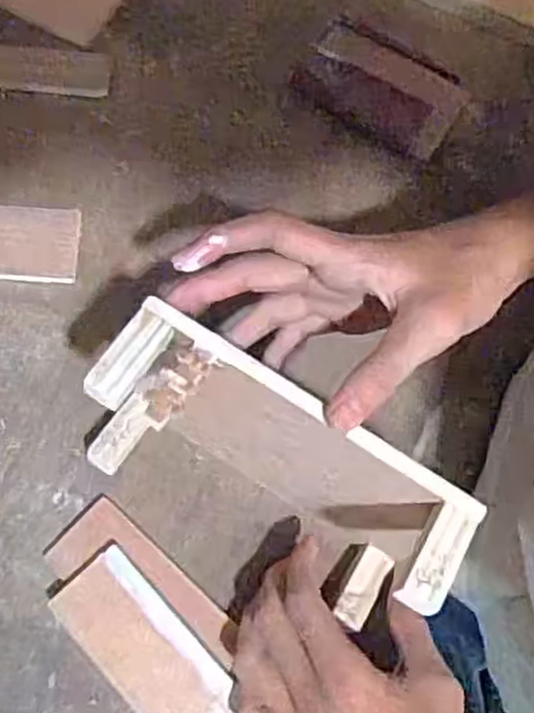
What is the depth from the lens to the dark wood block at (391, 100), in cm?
52.0
